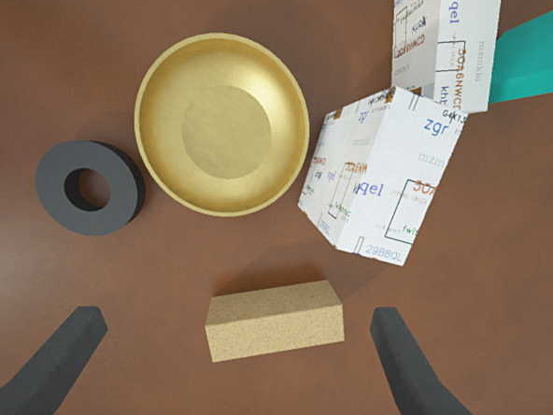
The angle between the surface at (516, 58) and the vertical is 0°.
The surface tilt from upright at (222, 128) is 90°.
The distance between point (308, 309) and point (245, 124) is 153 mm.
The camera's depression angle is 77°.
